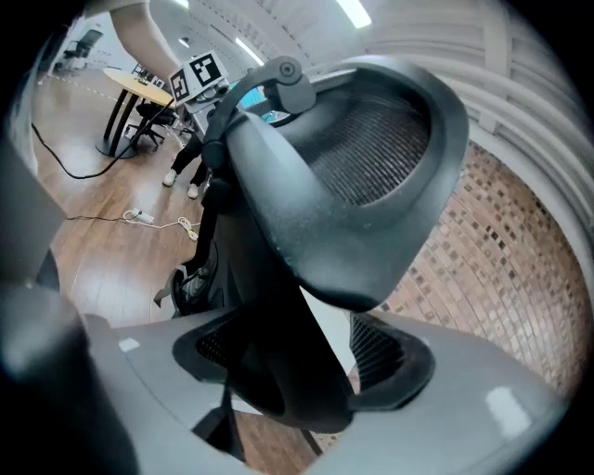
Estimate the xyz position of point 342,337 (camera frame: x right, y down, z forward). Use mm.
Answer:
(251, 565, 670)

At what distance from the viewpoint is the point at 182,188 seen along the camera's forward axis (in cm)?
138.2

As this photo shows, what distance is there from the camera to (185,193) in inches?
54.37

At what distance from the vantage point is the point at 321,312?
0.71 metres

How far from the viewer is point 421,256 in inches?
24.95

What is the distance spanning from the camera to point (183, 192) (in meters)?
1.36

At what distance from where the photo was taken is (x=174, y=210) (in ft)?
3.71

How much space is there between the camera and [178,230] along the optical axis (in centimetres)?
107.8

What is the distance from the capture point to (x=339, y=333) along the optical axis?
67.7 cm

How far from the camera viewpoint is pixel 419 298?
0.58m
